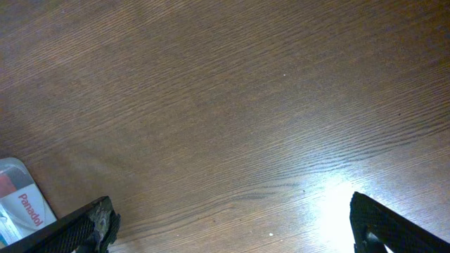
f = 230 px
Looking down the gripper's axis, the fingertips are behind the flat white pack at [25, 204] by 15.4cm.
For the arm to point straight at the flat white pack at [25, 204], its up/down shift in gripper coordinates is 14.6cm down.
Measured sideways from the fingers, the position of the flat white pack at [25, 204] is 26.0cm left.
